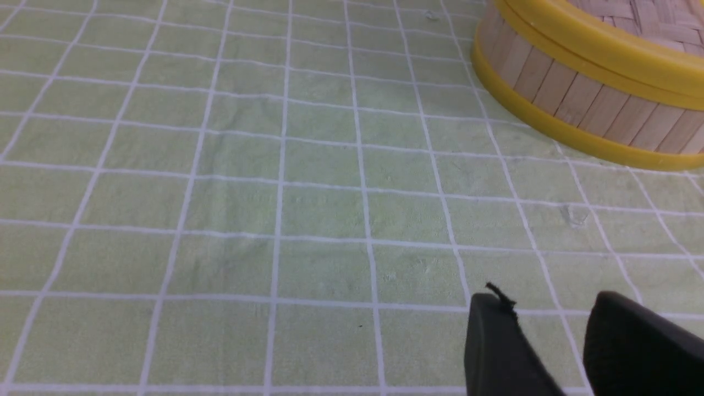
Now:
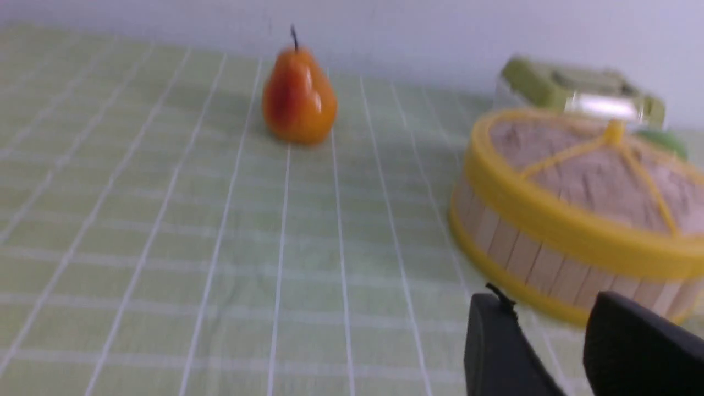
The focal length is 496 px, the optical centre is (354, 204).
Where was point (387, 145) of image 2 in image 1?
out of view
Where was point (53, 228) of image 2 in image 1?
[34, 48]
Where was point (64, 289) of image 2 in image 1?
[51, 108]
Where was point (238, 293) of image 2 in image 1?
[240, 120]
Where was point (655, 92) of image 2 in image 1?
out of view
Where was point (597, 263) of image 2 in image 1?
[638, 91]
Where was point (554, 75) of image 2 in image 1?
out of view
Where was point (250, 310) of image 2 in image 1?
[254, 136]
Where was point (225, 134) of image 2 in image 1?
out of view
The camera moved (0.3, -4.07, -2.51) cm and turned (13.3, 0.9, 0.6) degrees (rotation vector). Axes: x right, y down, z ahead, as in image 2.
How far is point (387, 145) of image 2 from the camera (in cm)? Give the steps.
In image 1: out of view, so can't triangulate
Depth ≈ 58.7 cm
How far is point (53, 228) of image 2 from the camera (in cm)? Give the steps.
In image 1: (34, 48)
Lens distortion: small
With the camera's turn undone = (34, 48) rotated by (-13.3, -0.9, -0.6) degrees = (36, 170)
Shift in y = 170 - 228 = -58 px
Pixels from centre = 170 - 204 = -34 px
Depth = (focal length · move down - pixels from centre · move ahead) / shift = (496 · (-4.07) - (-34) · (-2.51)) / (-58) = (-2018.72 - 85.34) / (-58) = -2104.06 / (-58) = 36.3 cm
